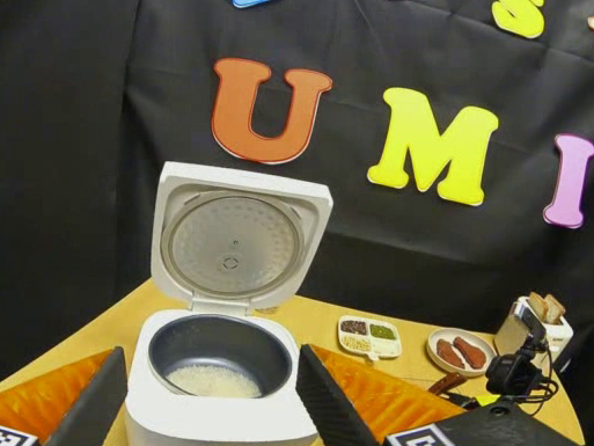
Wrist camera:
The little rice at x=213, y=379 lies at roughly 0.493 m from the camera.
The white rice cooker at x=214, y=431 lies at roughly 0.275 m from the camera.
The distance from the camera to the surface at x=276, y=187 comes out to 0.443 m.
Along the depth axis, the surface at x=93, y=35 lies beyond the surface at x=185, y=429 by 0.437 m.
